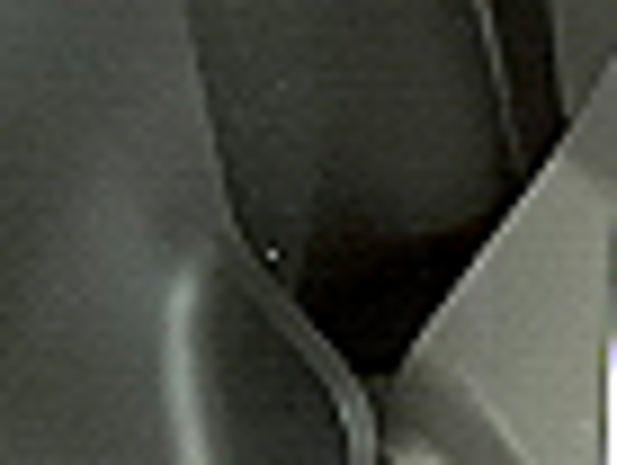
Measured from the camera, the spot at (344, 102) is 33.4 cm away.
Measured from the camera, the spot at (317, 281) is 31.8 cm away.
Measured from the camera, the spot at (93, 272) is 22.8 cm away.
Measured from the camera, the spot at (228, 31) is 30.4 cm away.
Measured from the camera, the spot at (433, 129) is 36.3 cm away.
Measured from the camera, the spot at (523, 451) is 21.9 cm away.
